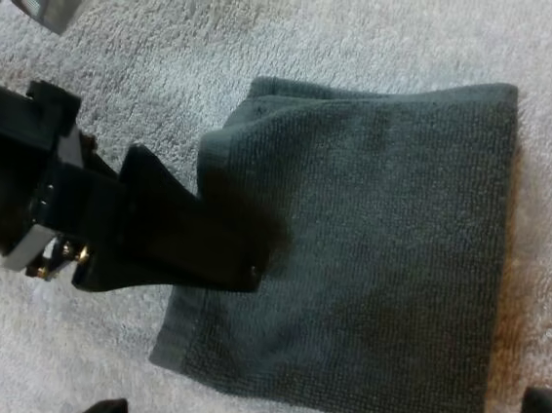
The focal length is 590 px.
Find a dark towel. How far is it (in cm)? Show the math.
Position in the image: (373, 194)
Endpoints: (315, 407), (353, 93)
Size in pixels = √((353 - 315)² + (407 - 93)²) = 316 px
True size ≈ 15.7 cm
Depth = focal length · true size / size in pixels = 590 · 15.7 / 316 = 29.3 cm
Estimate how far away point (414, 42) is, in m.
0.297
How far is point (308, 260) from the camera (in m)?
0.290
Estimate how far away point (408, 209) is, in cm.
28.1
